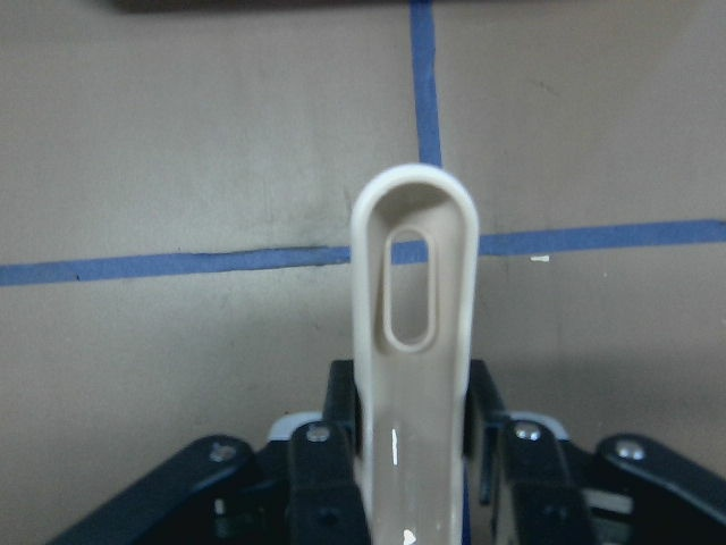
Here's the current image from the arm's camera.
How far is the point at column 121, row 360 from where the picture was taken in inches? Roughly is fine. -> Close to 10 inches.
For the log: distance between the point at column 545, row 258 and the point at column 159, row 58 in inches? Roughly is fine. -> They're about 8 inches apart.
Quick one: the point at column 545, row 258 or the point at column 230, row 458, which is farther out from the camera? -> The more distant is the point at column 545, row 258.
